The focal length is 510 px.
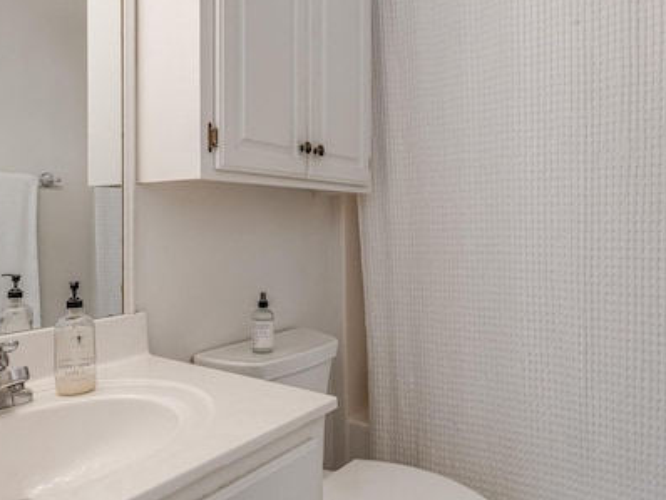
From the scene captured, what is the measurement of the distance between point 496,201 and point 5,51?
1.25 meters

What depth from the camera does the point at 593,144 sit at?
132cm

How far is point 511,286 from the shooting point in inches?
57.5

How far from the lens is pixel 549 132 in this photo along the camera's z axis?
54.1 inches

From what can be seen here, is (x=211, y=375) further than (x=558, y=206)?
No

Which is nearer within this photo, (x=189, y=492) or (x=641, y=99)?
(x=189, y=492)

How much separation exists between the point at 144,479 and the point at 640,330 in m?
1.20

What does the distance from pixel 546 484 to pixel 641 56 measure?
46.5 inches

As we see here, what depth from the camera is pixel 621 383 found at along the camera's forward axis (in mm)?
1318

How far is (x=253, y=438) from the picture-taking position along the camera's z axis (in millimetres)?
774

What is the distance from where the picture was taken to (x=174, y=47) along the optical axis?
1.10 meters

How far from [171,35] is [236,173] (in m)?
0.33

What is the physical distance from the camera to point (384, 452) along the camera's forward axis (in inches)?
69.5

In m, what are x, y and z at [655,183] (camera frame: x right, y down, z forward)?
(0.81, -0.17, 1.24)

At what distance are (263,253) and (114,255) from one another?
1.59 feet

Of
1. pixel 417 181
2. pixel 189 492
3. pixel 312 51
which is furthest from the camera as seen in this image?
pixel 417 181

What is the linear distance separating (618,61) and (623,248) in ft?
1.60

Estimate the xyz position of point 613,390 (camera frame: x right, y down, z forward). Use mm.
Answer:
(735, 365, 1329)

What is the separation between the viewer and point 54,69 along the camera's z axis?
1.07m

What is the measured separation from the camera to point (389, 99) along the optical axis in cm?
164

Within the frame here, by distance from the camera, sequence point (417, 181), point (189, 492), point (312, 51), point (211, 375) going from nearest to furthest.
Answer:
point (189, 492) → point (211, 375) → point (312, 51) → point (417, 181)

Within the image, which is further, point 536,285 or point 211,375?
point 536,285

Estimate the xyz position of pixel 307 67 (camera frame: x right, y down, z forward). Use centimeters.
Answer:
(-7, -49, 132)
